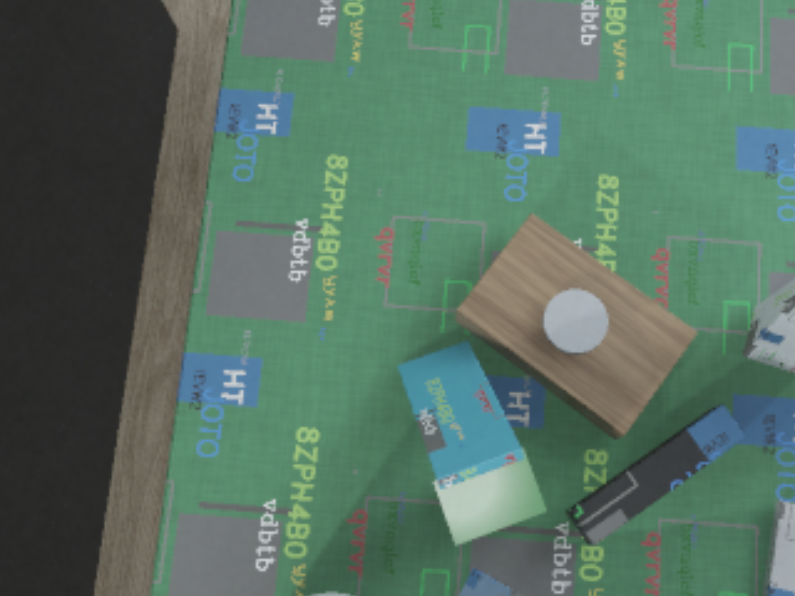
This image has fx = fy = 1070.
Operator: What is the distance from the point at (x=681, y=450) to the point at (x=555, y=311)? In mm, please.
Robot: 109 millimetres
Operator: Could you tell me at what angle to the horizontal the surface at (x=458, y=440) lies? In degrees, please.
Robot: 51 degrees
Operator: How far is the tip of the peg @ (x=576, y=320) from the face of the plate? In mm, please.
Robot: 7 millimetres
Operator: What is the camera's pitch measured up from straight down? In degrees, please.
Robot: 12 degrees
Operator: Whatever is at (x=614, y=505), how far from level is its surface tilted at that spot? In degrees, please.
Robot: 0 degrees
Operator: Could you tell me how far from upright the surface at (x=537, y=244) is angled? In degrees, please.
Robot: 90 degrees
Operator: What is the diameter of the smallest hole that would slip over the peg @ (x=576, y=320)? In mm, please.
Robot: 38 millimetres
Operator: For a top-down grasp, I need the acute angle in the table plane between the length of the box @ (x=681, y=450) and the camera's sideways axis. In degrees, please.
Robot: 33 degrees
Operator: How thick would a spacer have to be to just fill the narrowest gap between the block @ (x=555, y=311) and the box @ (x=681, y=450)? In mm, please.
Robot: 18 millimetres
